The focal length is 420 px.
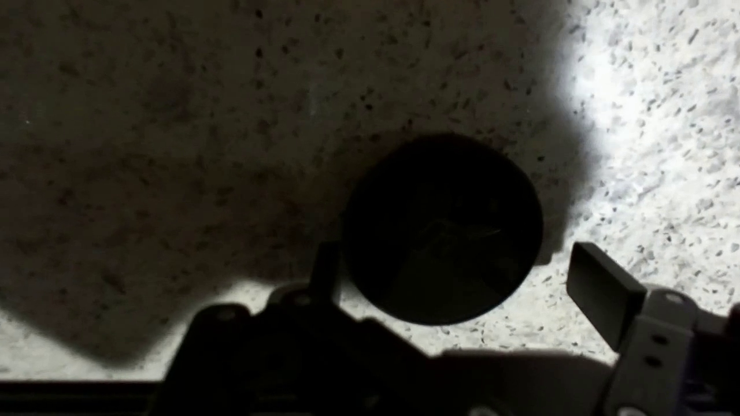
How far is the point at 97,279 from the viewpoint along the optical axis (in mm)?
166

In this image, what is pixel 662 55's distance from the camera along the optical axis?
149mm

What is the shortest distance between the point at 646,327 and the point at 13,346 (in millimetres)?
227

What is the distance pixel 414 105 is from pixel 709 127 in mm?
113

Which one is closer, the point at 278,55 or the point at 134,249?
the point at 278,55

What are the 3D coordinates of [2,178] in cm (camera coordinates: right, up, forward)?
(-13.1, 1.1, 15.0)

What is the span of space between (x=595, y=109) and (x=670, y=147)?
3.5 centimetres

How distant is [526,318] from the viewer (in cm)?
18.8

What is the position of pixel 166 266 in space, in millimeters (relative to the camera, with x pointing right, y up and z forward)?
(-81, -22, 166)

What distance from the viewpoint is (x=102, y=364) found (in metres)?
0.18

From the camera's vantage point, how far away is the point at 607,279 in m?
0.13

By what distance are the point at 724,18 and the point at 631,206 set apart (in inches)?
2.81

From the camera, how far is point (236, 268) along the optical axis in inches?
6.62

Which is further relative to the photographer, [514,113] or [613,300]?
[514,113]

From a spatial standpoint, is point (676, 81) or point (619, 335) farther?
point (676, 81)

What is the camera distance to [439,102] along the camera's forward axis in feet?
0.49

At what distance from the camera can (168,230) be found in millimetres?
160
